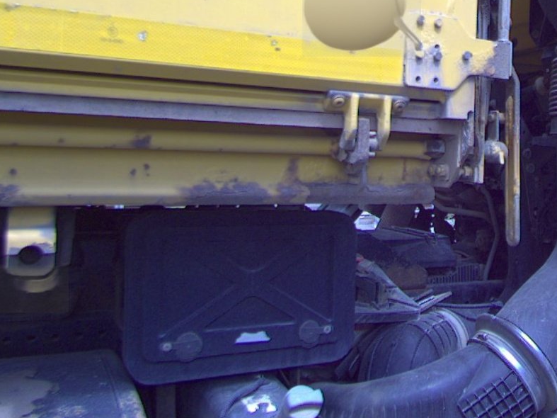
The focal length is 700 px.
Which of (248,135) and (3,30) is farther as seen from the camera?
(3,30)

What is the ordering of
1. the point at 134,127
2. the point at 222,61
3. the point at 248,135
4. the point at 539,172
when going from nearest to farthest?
the point at 248,135, the point at 134,127, the point at 222,61, the point at 539,172

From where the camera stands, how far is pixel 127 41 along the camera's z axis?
1.35 m

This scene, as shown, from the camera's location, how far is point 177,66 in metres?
1.37

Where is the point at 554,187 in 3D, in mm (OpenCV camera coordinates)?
(690, -48, 1661)

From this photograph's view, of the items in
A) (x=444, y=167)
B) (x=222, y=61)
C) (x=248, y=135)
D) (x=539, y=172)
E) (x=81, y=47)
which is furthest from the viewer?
(x=444, y=167)

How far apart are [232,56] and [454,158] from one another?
4.46ft

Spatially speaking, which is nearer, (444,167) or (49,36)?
(49,36)

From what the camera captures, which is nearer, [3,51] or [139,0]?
[3,51]

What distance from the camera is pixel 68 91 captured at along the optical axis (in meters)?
1.34

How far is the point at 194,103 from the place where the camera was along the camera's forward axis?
44.7 inches

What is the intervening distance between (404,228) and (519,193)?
1.30 metres

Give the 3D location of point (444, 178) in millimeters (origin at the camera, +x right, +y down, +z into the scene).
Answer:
(648, -111, 2674)

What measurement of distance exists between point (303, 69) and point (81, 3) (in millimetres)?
425

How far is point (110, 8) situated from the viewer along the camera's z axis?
1.34 meters

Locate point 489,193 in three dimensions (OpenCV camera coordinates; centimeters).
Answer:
(71, -5, 228)

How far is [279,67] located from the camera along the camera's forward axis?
145 centimetres

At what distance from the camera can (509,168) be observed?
2.07 meters

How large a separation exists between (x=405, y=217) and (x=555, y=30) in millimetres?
1671

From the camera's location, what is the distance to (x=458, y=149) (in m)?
2.55

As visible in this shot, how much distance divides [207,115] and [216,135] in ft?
0.31

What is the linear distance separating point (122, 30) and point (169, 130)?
0.36m

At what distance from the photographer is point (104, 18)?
1.34m
